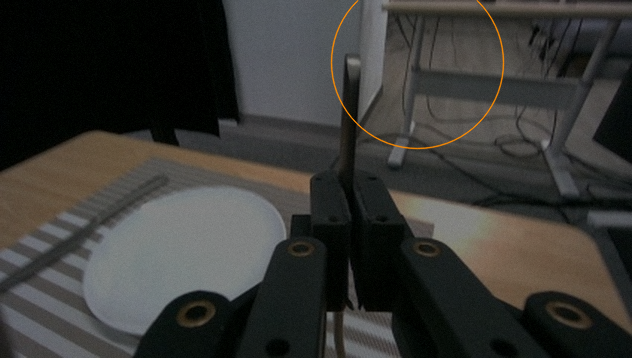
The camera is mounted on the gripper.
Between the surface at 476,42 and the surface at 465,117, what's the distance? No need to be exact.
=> 214 centimetres.
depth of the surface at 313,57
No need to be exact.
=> 174 centimetres.
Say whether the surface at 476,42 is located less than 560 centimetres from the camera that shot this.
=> Yes.
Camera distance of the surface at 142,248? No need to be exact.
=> 36 centimetres.
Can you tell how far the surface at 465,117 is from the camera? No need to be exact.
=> 214 centimetres.
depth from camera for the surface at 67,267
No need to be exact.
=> 34 centimetres.
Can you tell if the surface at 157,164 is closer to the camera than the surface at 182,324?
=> No.
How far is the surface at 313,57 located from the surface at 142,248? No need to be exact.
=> 158 centimetres.
